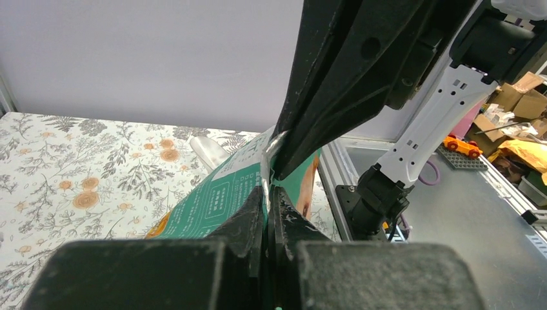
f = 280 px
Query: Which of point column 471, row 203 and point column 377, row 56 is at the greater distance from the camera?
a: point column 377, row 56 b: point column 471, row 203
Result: b: point column 471, row 203
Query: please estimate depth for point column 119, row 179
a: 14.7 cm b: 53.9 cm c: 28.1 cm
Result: b: 53.9 cm
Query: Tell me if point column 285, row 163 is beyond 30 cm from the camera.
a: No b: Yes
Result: a: No
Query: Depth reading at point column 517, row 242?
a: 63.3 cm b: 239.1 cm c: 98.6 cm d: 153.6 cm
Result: a: 63.3 cm
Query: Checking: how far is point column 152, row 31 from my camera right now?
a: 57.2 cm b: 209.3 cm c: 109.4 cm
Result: a: 57.2 cm
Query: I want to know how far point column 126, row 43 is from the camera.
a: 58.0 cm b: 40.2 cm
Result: a: 58.0 cm
